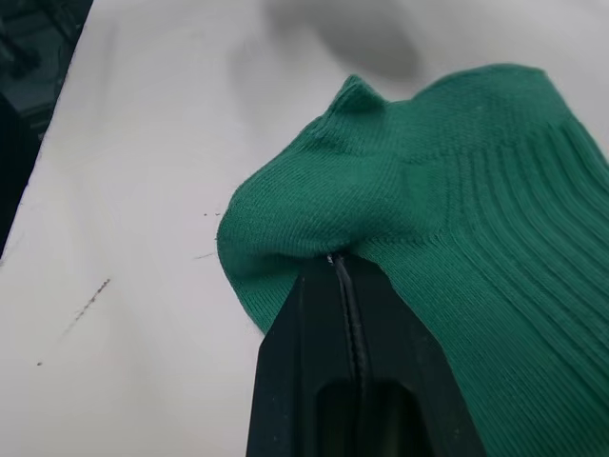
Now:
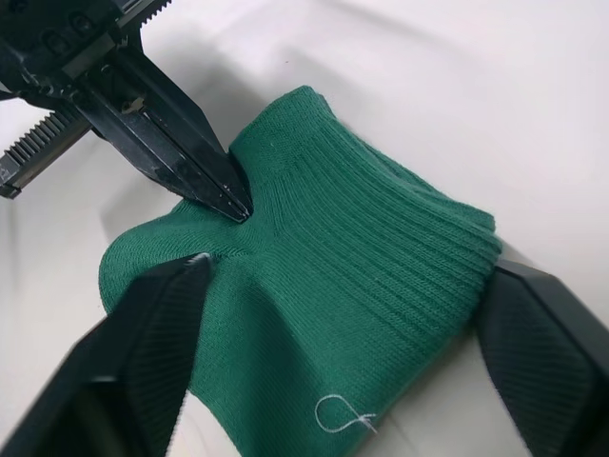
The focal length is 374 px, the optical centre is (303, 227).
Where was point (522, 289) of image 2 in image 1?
on the gripper
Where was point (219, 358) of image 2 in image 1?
hidden
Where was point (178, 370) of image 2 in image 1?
on the gripper
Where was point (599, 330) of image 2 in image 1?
on the gripper
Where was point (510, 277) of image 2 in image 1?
on the gripper
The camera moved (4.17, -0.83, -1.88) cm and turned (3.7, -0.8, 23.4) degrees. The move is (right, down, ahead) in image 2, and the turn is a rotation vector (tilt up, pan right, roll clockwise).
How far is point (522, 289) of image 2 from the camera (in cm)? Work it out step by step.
Same point in image 1: it moves with the camera, so can't triangulate
Estimated depth ≈ 7.5 cm
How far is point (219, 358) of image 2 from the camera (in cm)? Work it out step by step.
Same point in image 1: hidden, so can't triangulate
Estimated depth ≈ 10.6 cm
